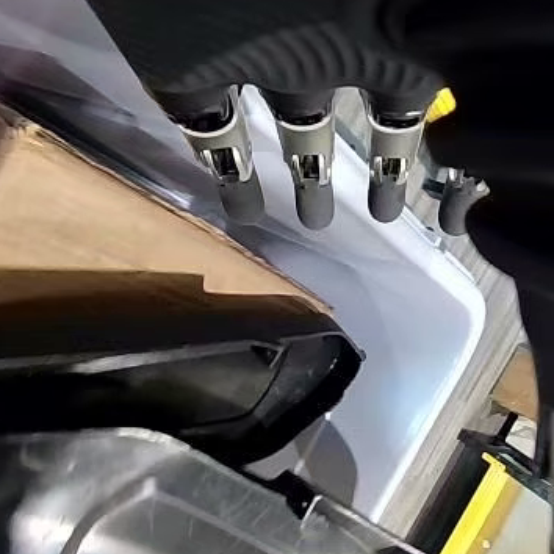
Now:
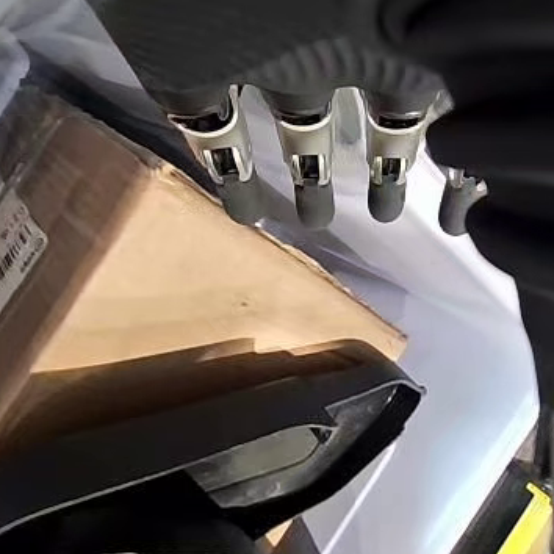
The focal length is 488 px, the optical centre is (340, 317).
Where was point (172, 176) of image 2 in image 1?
[40, 136]
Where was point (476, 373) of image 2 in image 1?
[403, 338]
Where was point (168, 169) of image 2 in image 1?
[33, 129]
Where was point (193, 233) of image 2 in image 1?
[72, 196]
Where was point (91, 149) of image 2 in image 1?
out of view
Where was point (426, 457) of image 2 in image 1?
[358, 423]
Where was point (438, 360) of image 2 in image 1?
[367, 328]
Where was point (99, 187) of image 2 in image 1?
out of view
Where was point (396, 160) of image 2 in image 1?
on the gripper
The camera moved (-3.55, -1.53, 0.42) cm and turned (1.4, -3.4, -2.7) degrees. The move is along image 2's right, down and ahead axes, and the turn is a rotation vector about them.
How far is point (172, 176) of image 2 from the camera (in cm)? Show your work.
In image 1: (40, 136)
Lens distortion: small
Corrected for the turn = (40, 136) rotated by (-1.4, 3.4, 2.7) degrees = (89, 142)
Disparity in x = 89 - 172 = -83 px
Pixels from centre = 89 - 340 = -251 px
Depth = (focal length × move right - pixels from centre × move ahead) / disparity = (488 × (-3.55) - (-251) × 0.42) / (-83) = (-1732.4 - (-105.42)) / (-83) = -1626.98 / (-83) = 19.6 cm
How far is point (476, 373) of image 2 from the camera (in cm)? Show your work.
In image 1: (403, 338)
Lens distortion: small
Corrected for the turn = (403, 338) rotated by (-1.4, 3.4, 2.7) degrees = (431, 354)
Disparity in x = 431 - 476 = -45 px
Pixels from centre = 431 - 340 = 91 px
Depth = (focal length × move right - pixels from centre × move ahead) / disparity = (488 × (-3.55) - 91 × 0.42) / (-45) = (-1732.4 - 38.22) / (-45) = -1770.62 / (-45) = 39.3 cm
